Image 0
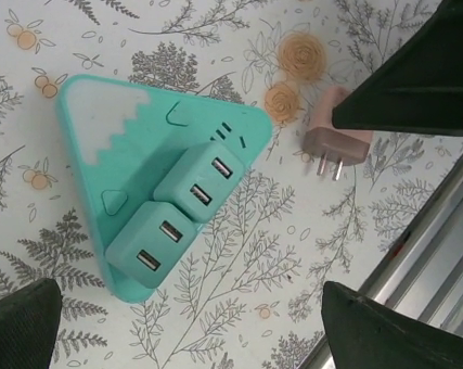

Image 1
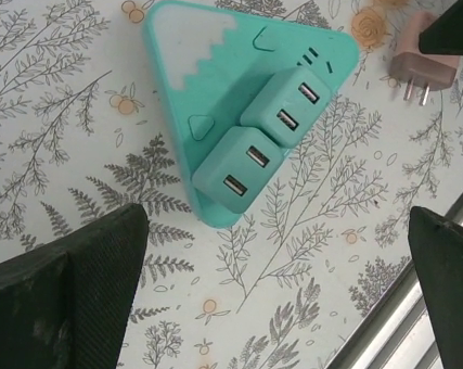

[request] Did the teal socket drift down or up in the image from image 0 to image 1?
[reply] up
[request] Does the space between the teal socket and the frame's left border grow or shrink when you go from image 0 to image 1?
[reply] grow
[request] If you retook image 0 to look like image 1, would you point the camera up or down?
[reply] down
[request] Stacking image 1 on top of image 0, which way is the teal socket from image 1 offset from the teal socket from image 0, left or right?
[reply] right
